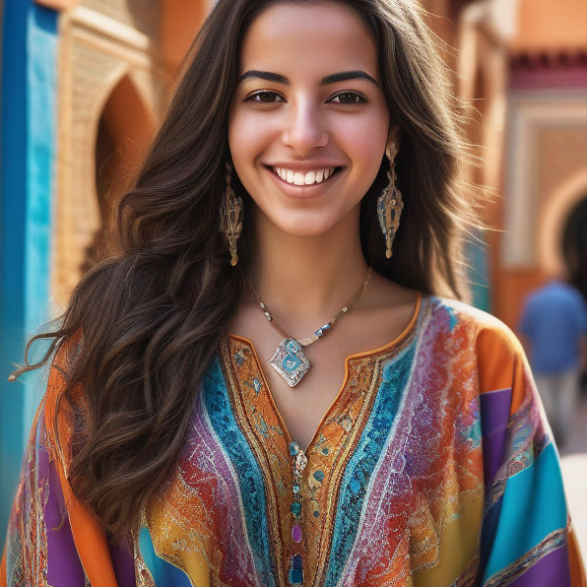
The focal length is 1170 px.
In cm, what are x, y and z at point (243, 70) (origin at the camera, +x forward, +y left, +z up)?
(151, 6, 29)

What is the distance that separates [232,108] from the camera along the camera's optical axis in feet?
5.04

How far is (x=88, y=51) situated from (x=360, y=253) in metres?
3.29

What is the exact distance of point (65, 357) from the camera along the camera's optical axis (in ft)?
4.92

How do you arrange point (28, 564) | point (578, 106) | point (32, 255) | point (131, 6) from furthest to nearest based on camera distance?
point (578, 106)
point (131, 6)
point (32, 255)
point (28, 564)

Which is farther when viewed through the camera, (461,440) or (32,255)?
(32,255)

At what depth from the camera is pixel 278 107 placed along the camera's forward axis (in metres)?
1.50

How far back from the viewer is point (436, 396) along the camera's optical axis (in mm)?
1526

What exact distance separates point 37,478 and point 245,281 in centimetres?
40

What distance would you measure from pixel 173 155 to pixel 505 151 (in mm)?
13764

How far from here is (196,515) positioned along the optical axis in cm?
140

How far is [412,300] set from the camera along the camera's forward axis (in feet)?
5.47

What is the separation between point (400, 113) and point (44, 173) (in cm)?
284

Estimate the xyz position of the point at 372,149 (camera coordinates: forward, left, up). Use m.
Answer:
(1.51, -0.10, 0.19)

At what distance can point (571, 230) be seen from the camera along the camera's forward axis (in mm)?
16868

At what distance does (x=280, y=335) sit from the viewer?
5.18ft

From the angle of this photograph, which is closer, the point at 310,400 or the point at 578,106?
the point at 310,400

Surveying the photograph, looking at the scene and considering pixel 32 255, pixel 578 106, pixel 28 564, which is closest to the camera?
pixel 28 564

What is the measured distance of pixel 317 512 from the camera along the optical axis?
4.80 ft

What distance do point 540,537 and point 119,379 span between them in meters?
0.58

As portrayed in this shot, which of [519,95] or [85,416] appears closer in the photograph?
[85,416]

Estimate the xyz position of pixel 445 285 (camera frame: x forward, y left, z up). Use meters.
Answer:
(1.77, -0.23, 0.01)

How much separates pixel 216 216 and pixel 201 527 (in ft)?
1.48
